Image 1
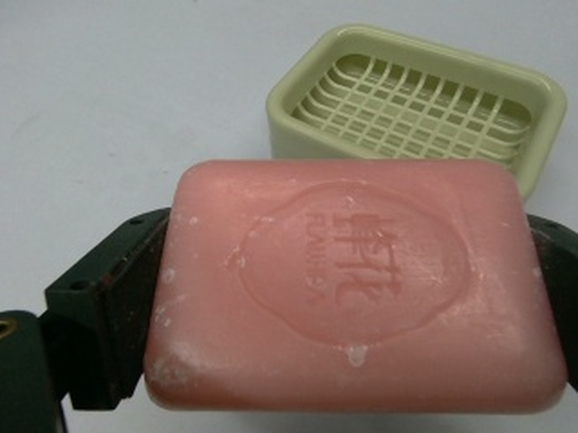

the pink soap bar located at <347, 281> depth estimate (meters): 0.072
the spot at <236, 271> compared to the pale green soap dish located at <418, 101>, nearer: spot at <236, 271>
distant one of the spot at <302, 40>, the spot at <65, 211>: spot at <302, 40>
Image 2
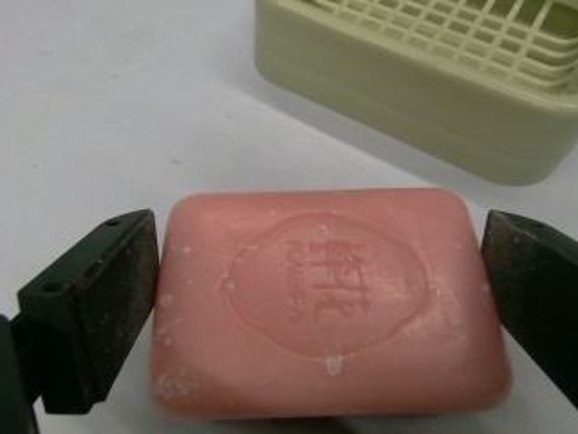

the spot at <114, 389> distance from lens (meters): 0.101
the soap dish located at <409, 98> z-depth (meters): 0.127
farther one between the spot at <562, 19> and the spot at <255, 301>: spot at <562, 19>
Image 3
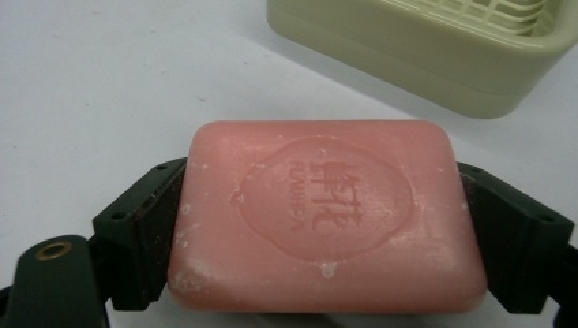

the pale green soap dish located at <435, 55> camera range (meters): 0.108
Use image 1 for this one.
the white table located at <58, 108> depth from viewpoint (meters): 0.248
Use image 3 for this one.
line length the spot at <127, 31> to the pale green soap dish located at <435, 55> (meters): 0.142
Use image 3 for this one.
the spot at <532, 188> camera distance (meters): 0.106
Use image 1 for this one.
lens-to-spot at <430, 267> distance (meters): 0.072
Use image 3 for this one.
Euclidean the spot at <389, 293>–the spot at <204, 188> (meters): 0.050
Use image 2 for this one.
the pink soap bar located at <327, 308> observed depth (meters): 0.075
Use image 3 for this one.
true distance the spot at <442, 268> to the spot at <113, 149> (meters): 0.118
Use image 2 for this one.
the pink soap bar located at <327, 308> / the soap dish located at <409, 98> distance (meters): 0.082
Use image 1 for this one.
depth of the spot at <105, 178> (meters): 0.213
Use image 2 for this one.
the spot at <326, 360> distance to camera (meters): 0.072
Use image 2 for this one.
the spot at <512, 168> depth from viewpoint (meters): 0.127
